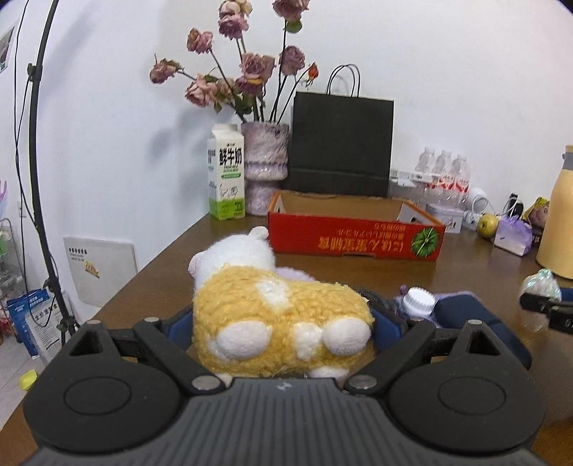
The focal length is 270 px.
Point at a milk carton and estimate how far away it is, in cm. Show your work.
Pixel: (226, 172)
Endpoints: (208, 172), (244, 171)
Span in the image = √((244 - 208)² + (172 - 171)²) = 36 px
Real span ≈ 8.7 cm
Depth = focal length × real span / span in the image = 270 × 8.7 / 36 = 65.2 cm
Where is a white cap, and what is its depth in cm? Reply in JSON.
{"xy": [419, 301], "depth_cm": 27.1}
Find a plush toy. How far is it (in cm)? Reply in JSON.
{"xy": [279, 315], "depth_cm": 10.0}
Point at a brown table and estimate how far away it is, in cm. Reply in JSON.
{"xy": [172, 265], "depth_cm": 39.4}
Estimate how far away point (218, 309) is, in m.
0.098
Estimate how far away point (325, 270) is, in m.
0.403
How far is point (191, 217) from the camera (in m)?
0.812
